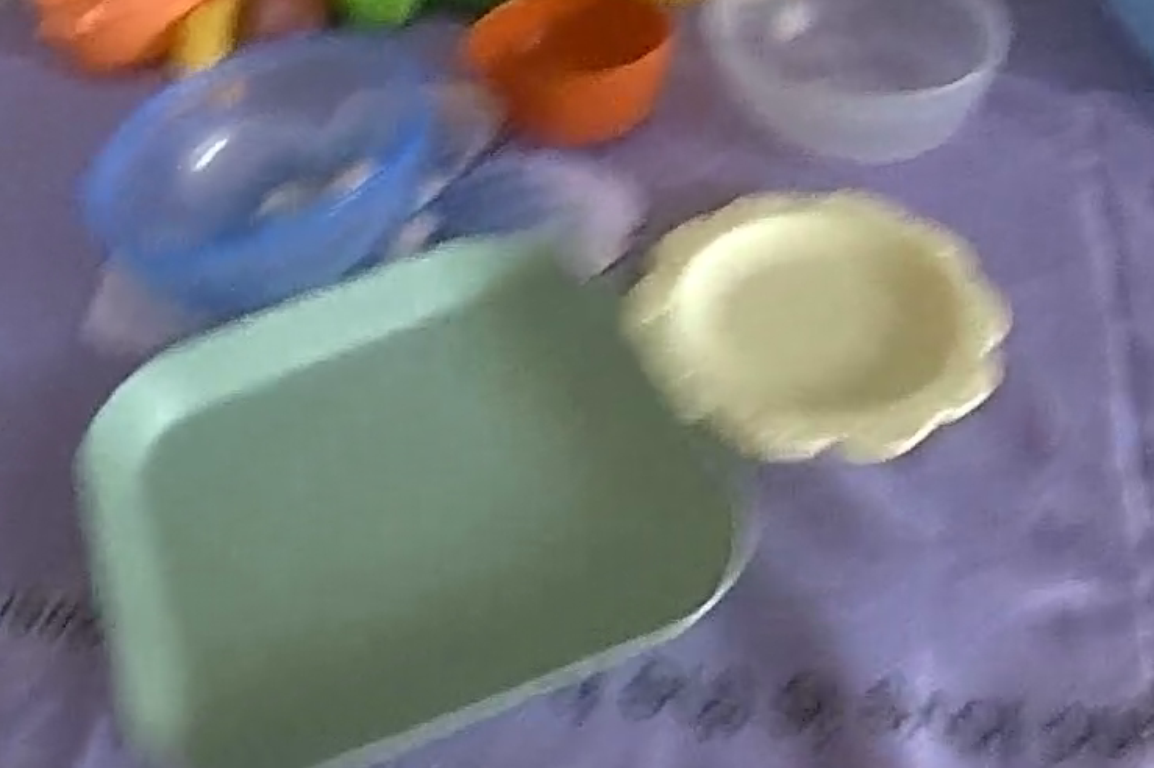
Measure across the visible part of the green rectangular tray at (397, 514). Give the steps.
True size ≈ 14.1 cm
Edge pixels: (100, 622), (666, 400)
Size in pixels = sqrt((666 - 100)^2 + (622 - 400)^2) = 608 px
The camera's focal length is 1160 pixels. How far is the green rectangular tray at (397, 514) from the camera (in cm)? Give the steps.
Depth = focal length * true size / size in pixels = 1160 * 14.1 / 608 = 26.9 cm
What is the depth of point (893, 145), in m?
0.325
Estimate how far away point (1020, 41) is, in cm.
37.0
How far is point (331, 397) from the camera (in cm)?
30.5
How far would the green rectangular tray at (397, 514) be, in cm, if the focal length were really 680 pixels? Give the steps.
Depth = focal length * true size / size in pixels = 680 * 14.1 / 608 = 15.8 cm
